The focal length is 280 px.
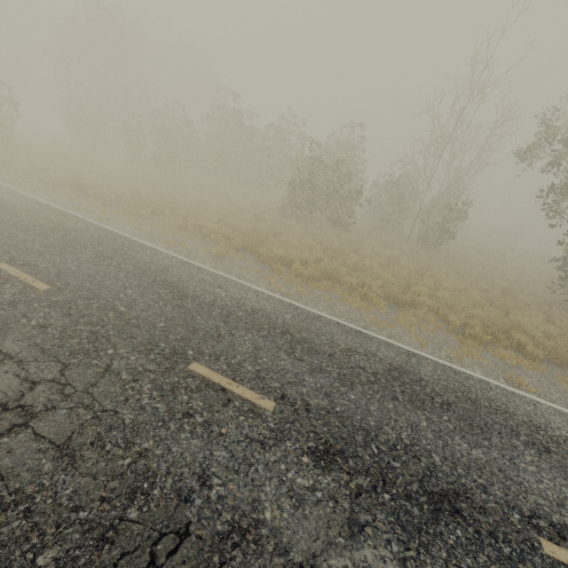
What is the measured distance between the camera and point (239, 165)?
26688 mm

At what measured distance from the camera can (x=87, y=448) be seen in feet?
10.3

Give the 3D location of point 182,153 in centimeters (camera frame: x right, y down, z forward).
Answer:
(-869, -1119, 2428)

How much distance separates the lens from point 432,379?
586 centimetres

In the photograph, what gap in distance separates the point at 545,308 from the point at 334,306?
10026mm

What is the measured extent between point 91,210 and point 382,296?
1159cm

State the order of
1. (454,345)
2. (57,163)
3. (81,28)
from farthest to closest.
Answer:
(81,28) > (57,163) > (454,345)

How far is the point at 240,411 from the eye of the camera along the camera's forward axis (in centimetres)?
401

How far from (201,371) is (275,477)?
6.29 feet

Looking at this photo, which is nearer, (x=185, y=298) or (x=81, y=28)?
(x=185, y=298)

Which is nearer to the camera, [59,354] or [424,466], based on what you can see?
[424,466]

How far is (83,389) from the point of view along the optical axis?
378 centimetres

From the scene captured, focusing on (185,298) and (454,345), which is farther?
(454,345)

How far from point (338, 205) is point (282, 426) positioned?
15.9 meters

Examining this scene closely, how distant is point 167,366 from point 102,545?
222cm

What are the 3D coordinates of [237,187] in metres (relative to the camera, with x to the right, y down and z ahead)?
(-4.18, -8.63, 25.45)

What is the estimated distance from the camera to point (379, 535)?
301cm

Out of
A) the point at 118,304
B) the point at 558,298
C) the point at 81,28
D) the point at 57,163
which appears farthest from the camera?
the point at 81,28

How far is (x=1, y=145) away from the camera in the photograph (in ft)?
57.9

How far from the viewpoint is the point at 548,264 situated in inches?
1008

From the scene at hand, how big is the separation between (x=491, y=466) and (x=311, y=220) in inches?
651

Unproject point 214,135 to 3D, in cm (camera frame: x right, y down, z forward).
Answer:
(-585, -1248, 2384)

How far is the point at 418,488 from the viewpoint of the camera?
3568mm
